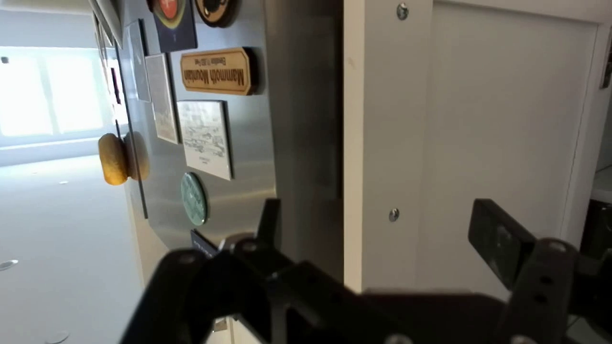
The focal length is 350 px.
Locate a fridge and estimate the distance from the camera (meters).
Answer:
(248, 144), 0.265 meters

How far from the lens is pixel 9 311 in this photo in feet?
5.69

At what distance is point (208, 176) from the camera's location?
1.100 feet

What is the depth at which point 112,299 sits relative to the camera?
5.955 ft

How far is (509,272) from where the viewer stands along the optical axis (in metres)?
0.13

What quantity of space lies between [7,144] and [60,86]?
94.6 centimetres

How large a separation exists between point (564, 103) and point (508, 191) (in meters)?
0.12

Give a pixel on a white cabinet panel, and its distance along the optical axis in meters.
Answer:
(497, 119), 0.301 meters

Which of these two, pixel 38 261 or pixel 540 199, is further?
pixel 38 261

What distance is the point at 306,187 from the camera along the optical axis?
26.3cm

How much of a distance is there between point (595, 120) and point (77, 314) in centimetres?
208.9

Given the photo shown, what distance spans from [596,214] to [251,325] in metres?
0.53

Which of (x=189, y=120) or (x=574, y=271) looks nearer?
(x=574, y=271)

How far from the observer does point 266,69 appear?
0.23m

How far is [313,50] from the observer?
24.0 cm

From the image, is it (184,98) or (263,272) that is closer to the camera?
(263,272)

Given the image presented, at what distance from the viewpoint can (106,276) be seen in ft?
6.60

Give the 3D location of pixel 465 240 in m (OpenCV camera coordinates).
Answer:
(0.143, 0.062, 0.320)

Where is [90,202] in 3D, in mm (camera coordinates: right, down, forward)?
(-1916, 261, 3080)
